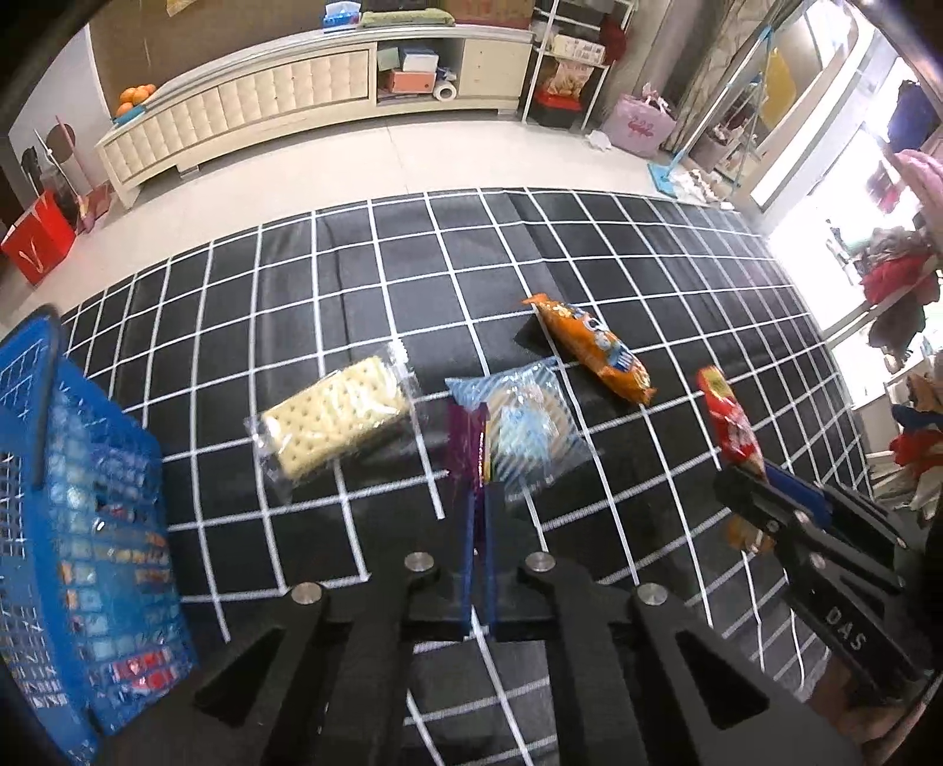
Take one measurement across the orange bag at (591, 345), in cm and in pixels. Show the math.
True size ≈ 3.0 cm
Endpoints: (577, 361), (609, 328)
Size in the image = √((609 - 577)² + (361 - 328)²) = 46 px
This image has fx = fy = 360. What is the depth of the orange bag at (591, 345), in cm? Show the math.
Distance from the camera = focal length × true size / size in the image = 360 × 3.0 / 46 = 23.5 cm
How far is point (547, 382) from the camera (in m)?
0.206
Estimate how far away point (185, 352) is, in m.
0.203
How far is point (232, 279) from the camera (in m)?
0.231
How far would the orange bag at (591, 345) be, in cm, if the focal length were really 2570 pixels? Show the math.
Distance from the camera = focal length × true size / size in the image = 2570 × 3.0 / 46 = 167.6 cm
